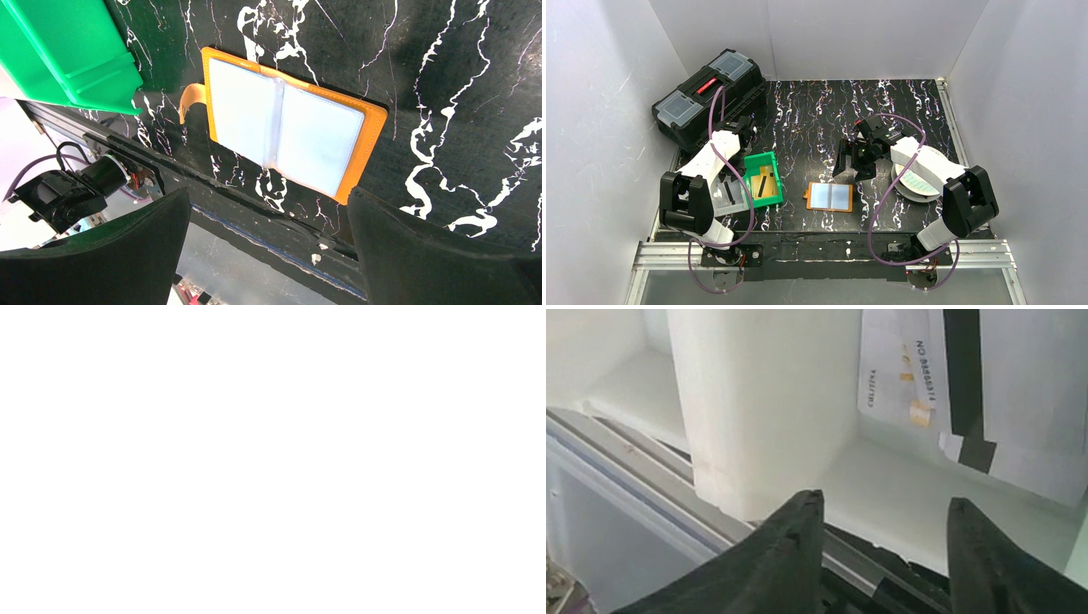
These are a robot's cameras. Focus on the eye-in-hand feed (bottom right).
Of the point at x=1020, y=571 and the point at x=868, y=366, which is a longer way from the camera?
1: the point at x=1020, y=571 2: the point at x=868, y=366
2

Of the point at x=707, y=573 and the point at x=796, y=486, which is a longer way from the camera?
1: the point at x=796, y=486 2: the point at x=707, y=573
1

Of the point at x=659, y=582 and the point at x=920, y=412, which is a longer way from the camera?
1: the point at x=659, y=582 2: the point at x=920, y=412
1

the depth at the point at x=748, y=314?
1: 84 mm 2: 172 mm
2

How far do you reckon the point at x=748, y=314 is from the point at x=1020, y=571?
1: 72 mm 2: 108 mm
2

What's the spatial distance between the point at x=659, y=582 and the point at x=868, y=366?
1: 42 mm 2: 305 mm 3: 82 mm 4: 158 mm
2

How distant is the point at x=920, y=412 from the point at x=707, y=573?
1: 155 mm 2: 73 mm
1

